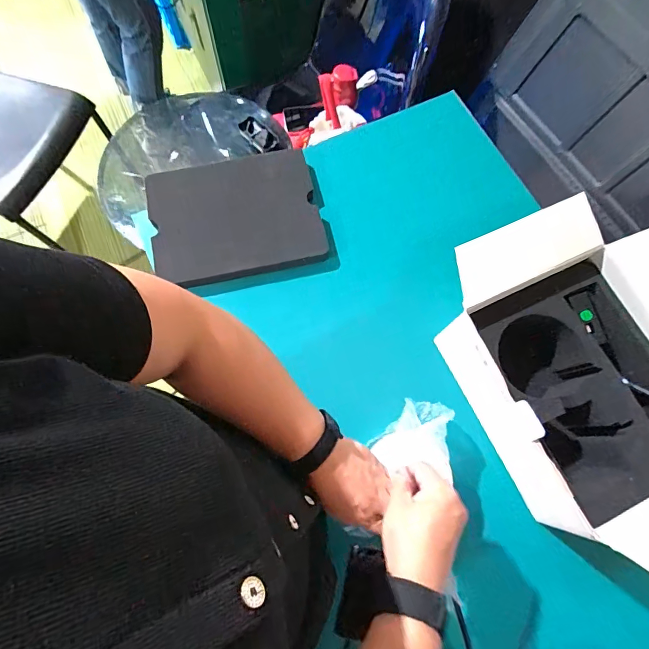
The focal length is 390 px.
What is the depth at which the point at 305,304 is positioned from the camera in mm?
595

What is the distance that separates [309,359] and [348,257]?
0.174m

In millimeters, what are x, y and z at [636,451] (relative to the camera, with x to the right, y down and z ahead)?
(349, 142, 440)

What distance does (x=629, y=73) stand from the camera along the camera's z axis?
69.8cm

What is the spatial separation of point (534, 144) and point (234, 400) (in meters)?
0.865

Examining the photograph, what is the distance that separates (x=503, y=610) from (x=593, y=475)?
0.658 ft

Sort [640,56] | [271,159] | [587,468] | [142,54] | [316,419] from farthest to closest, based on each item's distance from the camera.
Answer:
[142,54], [640,56], [271,159], [587,468], [316,419]

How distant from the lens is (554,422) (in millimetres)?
463

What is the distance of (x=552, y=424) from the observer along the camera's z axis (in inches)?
18.28

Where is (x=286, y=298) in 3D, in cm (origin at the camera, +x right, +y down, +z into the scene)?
(-5.7, -3.9, 59.0)

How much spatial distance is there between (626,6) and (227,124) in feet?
2.671

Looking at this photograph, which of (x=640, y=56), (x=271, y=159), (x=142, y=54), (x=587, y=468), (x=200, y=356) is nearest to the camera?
(x=200, y=356)

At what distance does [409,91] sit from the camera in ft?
2.705

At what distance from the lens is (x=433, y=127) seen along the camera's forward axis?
666mm

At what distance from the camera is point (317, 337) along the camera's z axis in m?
0.588

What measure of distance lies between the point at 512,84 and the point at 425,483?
879 millimetres

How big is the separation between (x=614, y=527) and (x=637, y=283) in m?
0.291

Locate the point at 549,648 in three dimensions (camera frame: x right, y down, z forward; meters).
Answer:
(0.270, 0.388, 0.472)

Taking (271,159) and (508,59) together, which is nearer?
(271,159)

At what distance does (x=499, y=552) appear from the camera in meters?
0.492

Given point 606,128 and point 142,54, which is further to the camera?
point 142,54

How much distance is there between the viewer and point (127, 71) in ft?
4.381

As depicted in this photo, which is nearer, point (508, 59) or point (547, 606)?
point (547, 606)
